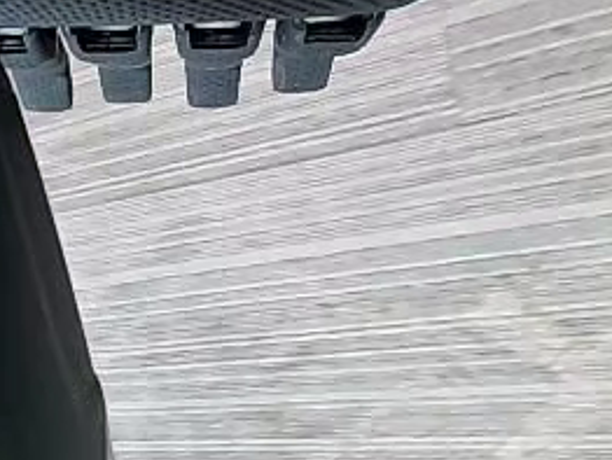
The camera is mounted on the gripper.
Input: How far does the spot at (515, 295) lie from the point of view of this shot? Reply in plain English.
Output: The spot at (515, 295) lies at roughly 0.683 m from the camera.
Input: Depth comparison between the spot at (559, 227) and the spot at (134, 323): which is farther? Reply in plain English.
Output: When the spot at (559, 227) and the spot at (134, 323) are compared by camera distance, the farther is the spot at (134, 323).
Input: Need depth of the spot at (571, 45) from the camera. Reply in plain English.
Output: By my estimate, the spot at (571, 45) is 0.624 m from the camera.
